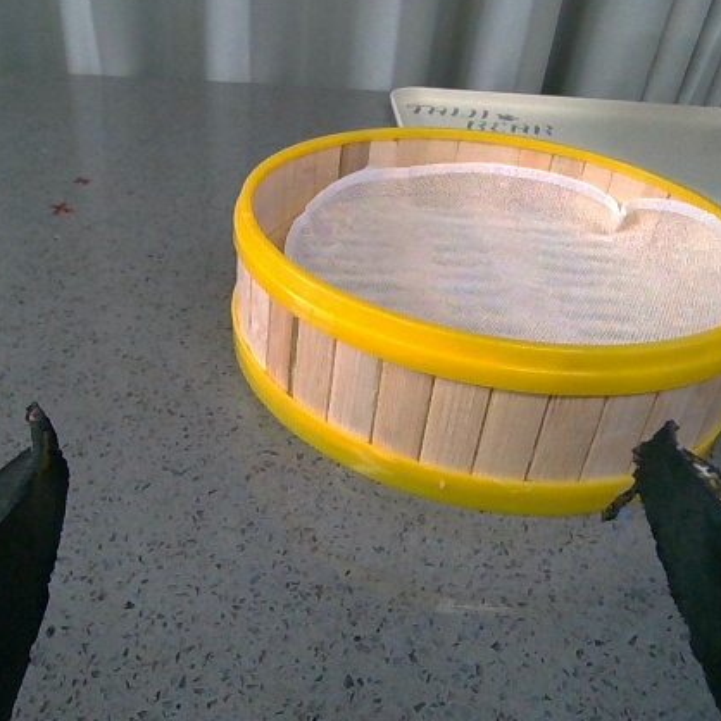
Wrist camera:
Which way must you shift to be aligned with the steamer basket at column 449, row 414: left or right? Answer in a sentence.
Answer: Compared with the jaws, the steamer basket at column 449, row 414 is off to the right.
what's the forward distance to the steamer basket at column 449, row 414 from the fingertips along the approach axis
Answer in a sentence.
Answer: Projected onto the approach axis, the distance from the fingertips to the steamer basket at column 449, row 414 comes to 0.10 m.
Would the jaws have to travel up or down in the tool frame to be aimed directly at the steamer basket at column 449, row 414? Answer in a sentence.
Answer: In the gripper's frame, the vertical direction toward the steamer basket at column 449, row 414 is down.
